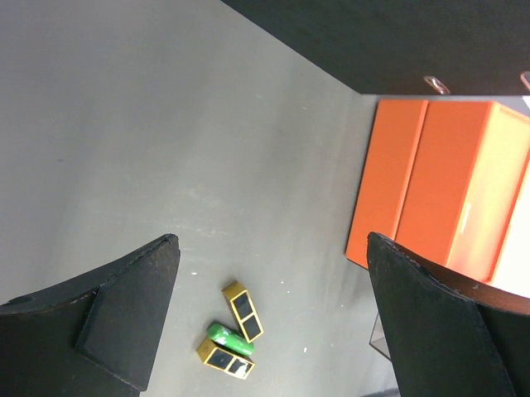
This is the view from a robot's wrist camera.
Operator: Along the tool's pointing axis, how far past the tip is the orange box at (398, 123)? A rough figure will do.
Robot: Approximately 0.26 metres.
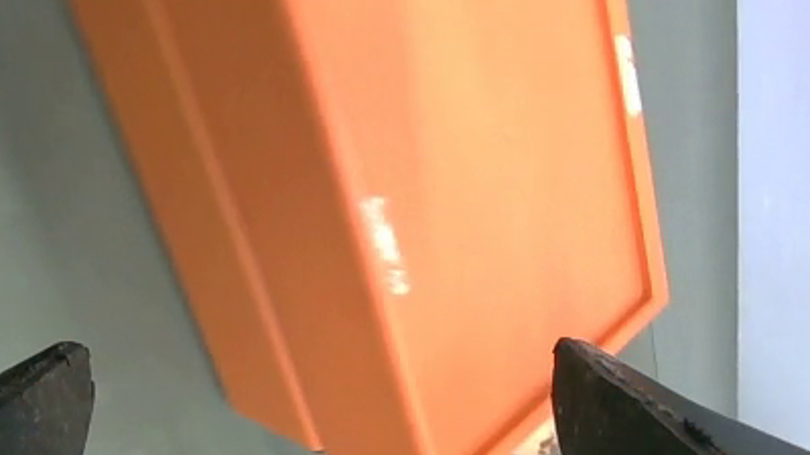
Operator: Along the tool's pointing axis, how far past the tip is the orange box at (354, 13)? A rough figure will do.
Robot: Approximately 0.12 metres.
